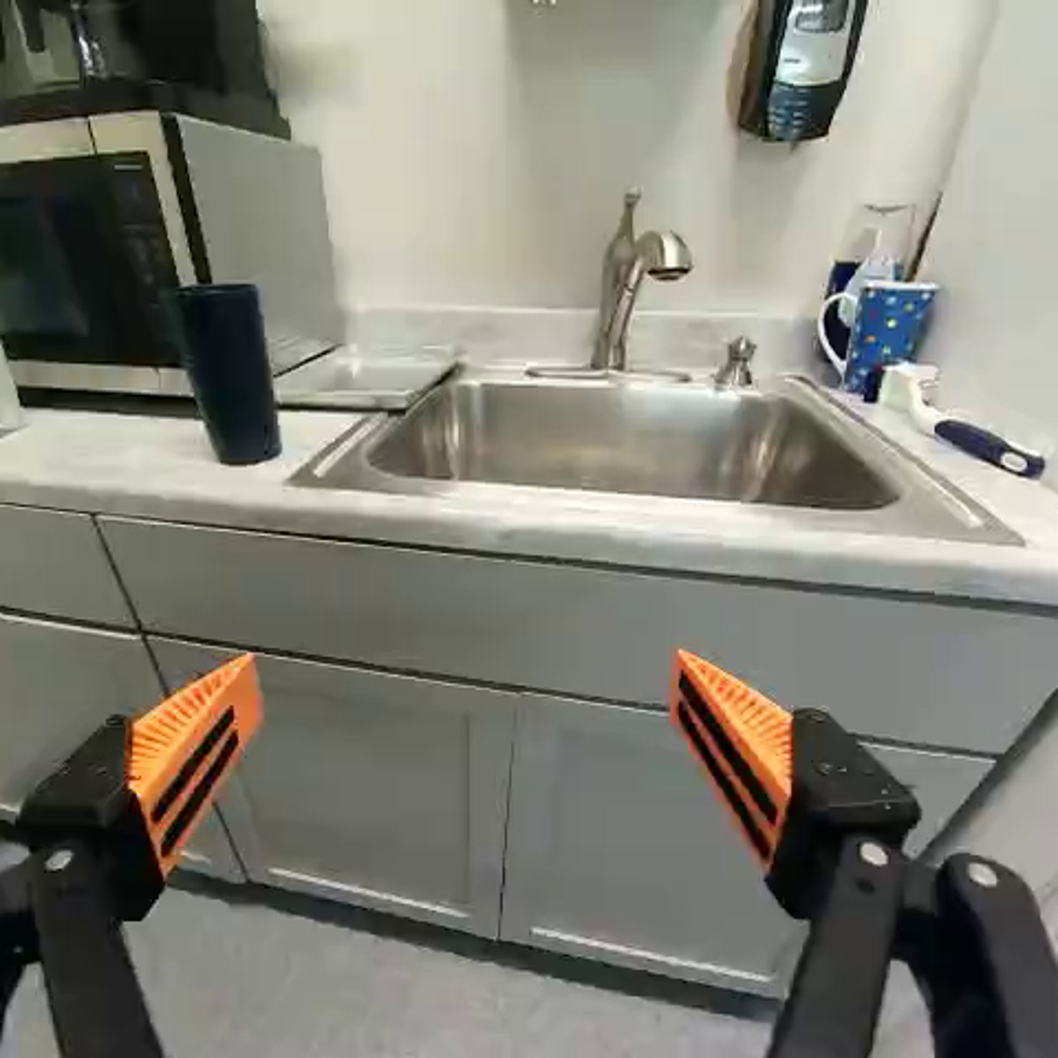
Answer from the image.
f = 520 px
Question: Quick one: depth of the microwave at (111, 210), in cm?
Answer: Its depth is about 57.0 centimetres.

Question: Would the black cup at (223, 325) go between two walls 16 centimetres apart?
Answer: Yep.

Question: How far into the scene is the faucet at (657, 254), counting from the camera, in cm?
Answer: Approximately 59.9 centimetres.

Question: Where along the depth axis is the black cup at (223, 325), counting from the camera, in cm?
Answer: Its depth is about 48.2 centimetres.

